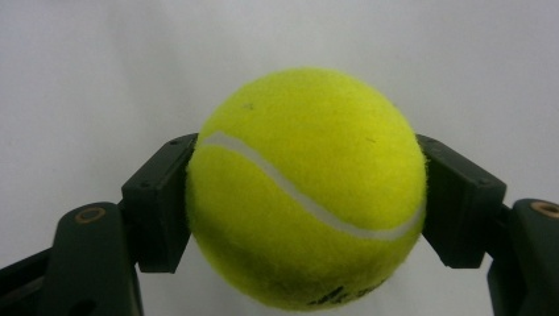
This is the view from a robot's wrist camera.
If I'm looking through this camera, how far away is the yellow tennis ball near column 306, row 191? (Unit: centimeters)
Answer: 6.4
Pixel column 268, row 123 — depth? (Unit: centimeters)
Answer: 7.1
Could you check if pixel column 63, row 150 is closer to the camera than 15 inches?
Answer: Yep.
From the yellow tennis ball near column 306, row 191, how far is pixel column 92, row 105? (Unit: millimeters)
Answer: 146
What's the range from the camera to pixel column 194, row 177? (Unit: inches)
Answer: 3.1
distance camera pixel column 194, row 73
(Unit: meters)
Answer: 0.151
